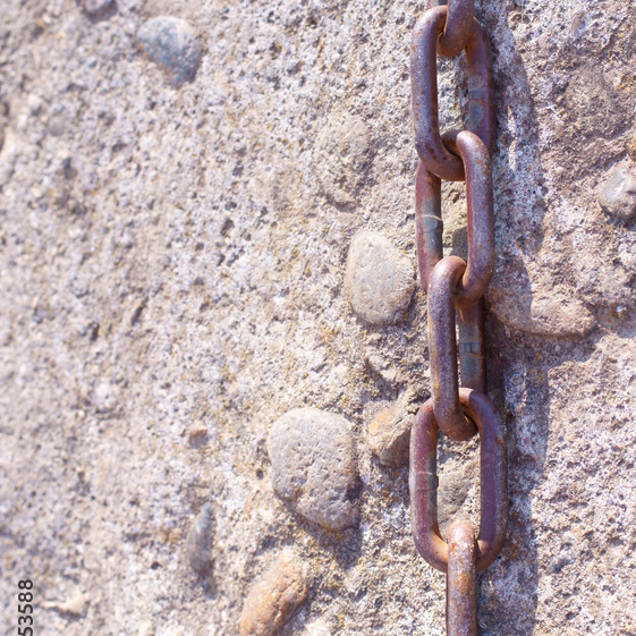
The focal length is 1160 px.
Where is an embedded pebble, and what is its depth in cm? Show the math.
Location: (315, 466)
Opposite edges: (295, 408), (337, 531)
Apparent size = sqrt((337 - 295)**2 + (531 - 408)**2) = 130 px
Real size ~ 3.0 cm
Distance from the camera = focal length * real size / apparent size = 1160 * 3.0 / 130 = 26.8 cm
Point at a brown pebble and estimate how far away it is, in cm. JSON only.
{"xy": [272, 600], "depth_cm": 27.2}
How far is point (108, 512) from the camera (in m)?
0.320
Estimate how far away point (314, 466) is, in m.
0.268
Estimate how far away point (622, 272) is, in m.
0.231
